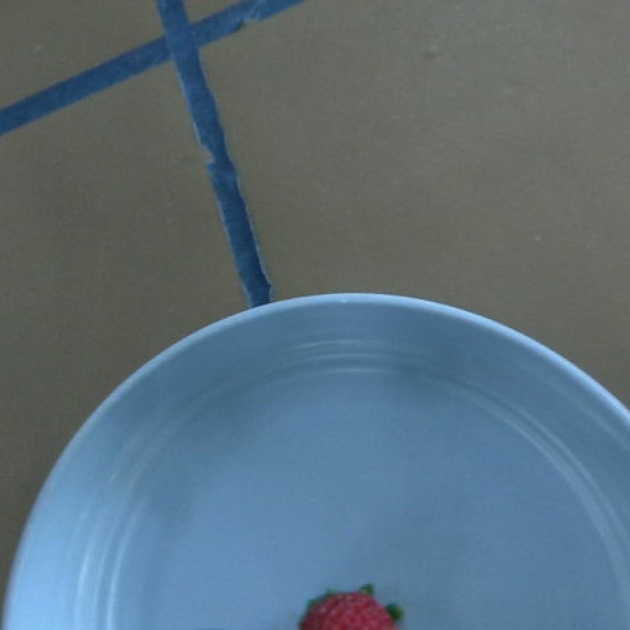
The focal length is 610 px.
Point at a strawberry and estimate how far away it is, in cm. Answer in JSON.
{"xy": [334, 610], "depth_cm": 18.3}
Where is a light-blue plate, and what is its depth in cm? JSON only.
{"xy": [319, 442], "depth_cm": 19.0}
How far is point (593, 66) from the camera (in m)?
0.19
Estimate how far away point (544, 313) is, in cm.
18.7
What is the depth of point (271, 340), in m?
0.18
